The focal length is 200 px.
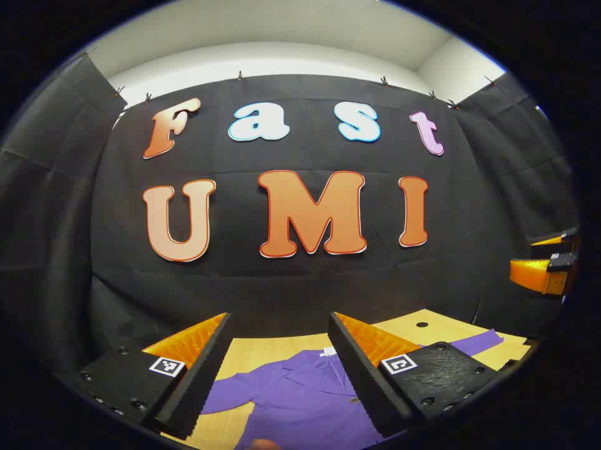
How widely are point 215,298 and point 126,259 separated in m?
0.43

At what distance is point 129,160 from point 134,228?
1.179ft

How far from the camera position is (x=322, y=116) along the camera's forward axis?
727 millimetres

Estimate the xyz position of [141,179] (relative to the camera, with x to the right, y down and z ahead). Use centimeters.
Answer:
(-64.4, -22.4, 61.0)

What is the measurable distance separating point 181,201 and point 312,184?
1.582ft

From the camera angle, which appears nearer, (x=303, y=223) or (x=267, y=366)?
(x=267, y=366)

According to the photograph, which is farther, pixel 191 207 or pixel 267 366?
pixel 191 207

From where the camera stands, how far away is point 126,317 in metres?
0.55

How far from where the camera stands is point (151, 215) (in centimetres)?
61.2

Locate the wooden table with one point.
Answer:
(442, 328)

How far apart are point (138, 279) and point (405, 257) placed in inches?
43.69

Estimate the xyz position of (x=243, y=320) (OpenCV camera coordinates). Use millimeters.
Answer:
(-209, 420, 665)

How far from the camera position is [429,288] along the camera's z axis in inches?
30.38

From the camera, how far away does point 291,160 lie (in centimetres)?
69.3

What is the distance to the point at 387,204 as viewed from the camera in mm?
741

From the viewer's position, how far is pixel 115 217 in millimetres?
578

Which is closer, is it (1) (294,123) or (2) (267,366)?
(2) (267,366)

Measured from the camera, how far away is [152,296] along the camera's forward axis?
597mm
